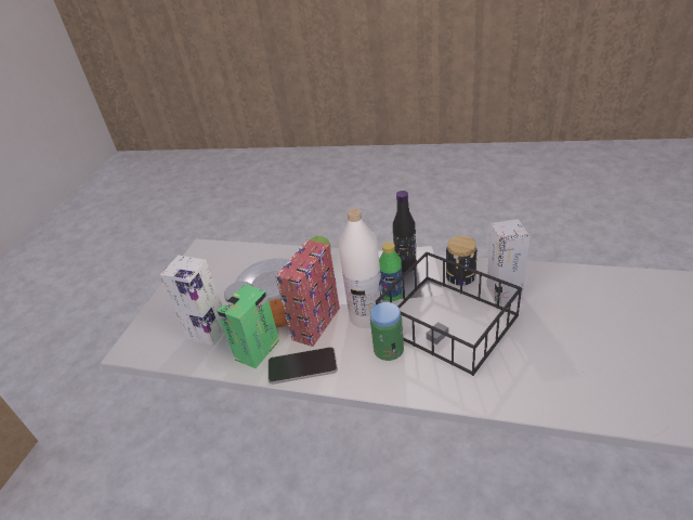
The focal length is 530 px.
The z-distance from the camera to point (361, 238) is 1.14 meters.
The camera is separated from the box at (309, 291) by 1.18 meters.
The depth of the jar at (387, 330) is 1.13 meters.
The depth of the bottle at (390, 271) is 1.29 meters.
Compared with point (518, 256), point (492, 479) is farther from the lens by 0.50 meters.
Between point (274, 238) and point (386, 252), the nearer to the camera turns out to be point (386, 252).
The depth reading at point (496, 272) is 1.26 meters.
